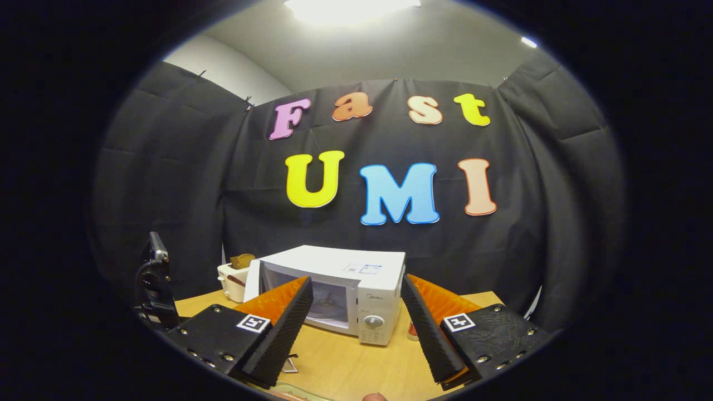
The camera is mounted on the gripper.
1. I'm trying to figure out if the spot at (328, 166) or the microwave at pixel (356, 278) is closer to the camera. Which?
microwave at pixel (356, 278)
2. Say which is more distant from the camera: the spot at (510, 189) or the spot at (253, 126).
spot at (253, 126)
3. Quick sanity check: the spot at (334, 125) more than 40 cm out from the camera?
yes
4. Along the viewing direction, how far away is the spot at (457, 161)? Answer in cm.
73.8
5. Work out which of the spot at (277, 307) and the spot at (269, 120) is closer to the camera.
spot at (277, 307)
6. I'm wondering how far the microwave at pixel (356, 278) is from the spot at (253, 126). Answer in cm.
138.3
